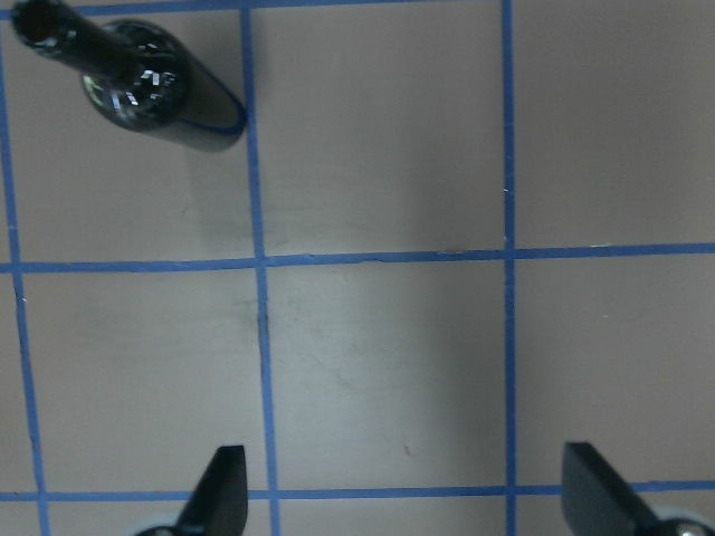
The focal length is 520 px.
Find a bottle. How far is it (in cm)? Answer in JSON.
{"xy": [145, 83], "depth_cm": 31.7}
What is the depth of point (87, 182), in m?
0.50
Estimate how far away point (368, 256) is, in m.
0.50
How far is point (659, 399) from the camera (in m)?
0.51
